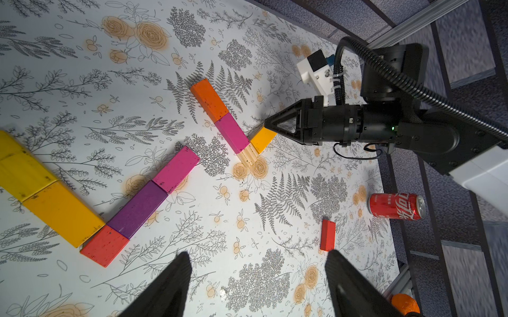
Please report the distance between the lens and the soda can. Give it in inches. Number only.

18.3

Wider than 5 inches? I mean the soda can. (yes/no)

No.

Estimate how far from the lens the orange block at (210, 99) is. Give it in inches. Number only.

11.1

